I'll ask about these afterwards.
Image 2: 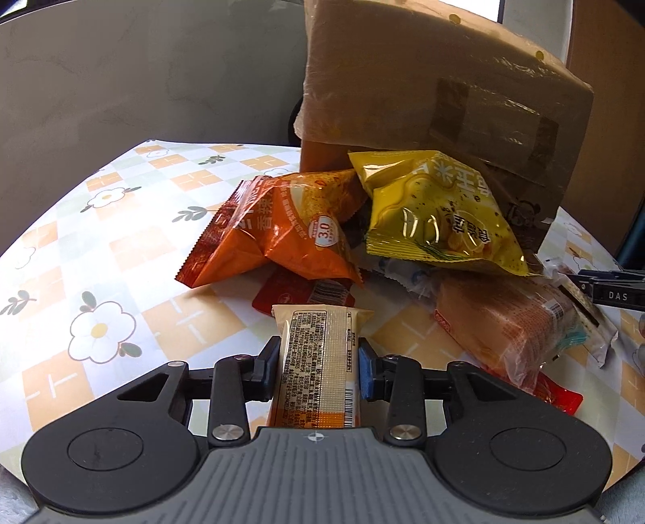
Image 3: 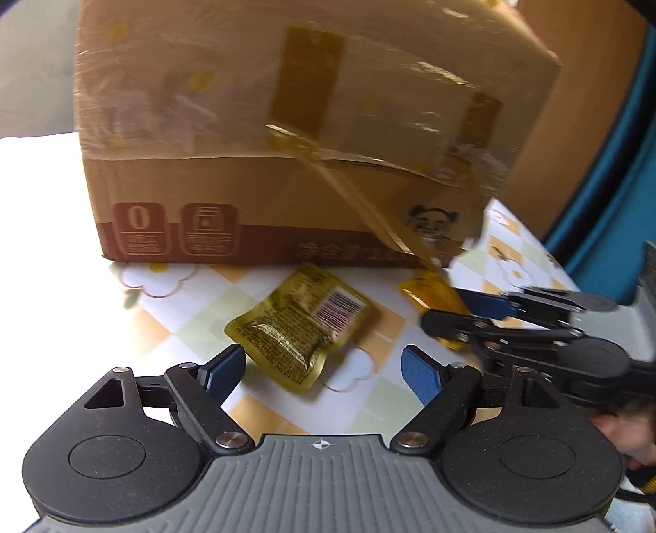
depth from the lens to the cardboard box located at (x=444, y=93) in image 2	19.7 cm.
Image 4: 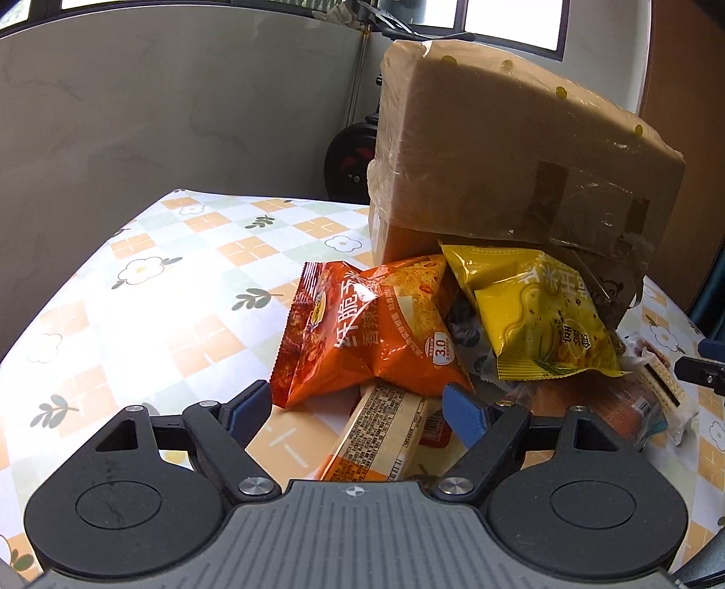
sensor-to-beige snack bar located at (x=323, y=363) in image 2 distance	12.2 cm.
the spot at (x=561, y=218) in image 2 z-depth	44.0 cm.
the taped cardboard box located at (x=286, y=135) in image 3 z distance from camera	14.5 cm.
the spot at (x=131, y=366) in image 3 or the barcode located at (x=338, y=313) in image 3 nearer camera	The spot at (x=131, y=366) in image 3.
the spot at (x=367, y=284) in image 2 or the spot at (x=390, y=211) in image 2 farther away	The spot at (x=367, y=284) in image 2.
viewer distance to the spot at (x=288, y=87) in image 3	12.7 cm.
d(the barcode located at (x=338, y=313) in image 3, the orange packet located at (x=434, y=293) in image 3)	8.0 cm.
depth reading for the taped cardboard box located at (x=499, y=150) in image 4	20.8 cm.
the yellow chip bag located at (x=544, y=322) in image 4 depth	17.3 cm.
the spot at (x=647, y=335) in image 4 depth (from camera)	32.4 cm.
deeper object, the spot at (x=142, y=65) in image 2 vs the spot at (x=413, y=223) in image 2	The spot at (x=142, y=65) in image 2.
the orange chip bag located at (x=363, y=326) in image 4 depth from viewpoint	19.5 cm.
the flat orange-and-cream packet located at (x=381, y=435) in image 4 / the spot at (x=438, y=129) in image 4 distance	20.0 cm.
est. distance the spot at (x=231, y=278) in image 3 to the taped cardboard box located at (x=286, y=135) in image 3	10.6 cm.
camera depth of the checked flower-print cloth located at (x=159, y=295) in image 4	29.3 cm.
